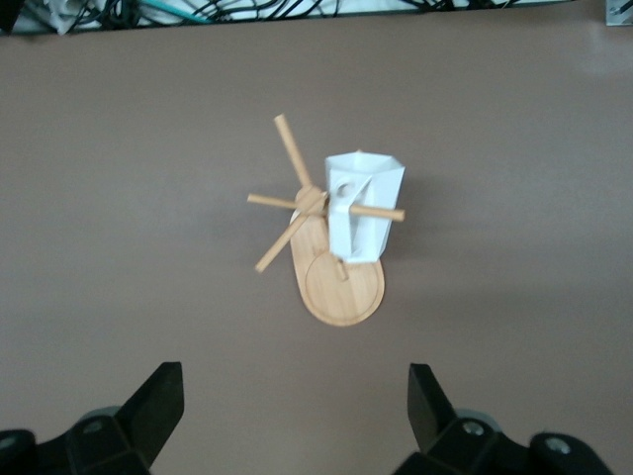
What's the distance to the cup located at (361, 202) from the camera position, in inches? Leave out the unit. 15
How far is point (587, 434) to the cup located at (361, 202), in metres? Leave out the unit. 0.58
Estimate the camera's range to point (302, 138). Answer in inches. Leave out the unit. 25
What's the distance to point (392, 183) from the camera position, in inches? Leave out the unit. 15
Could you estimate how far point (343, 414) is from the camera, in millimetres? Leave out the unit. 639
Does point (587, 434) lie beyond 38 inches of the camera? No
